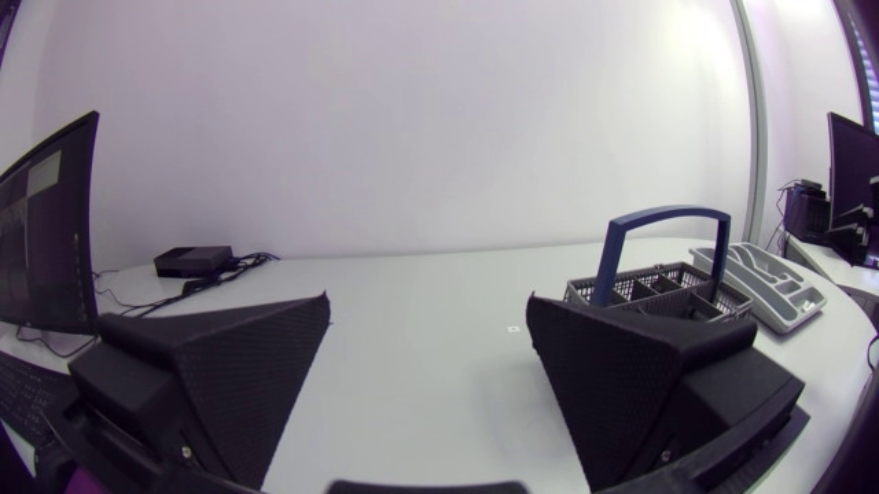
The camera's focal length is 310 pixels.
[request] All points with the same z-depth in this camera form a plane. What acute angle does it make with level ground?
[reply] 72 degrees.
